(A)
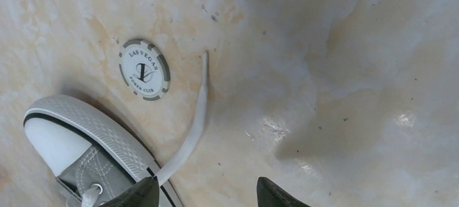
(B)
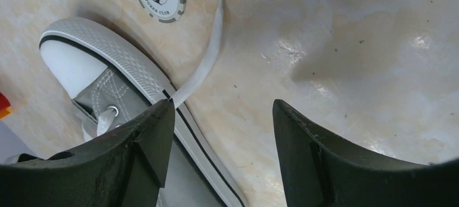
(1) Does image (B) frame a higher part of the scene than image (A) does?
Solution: no
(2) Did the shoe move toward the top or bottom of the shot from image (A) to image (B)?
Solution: top
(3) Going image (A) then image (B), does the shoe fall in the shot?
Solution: no
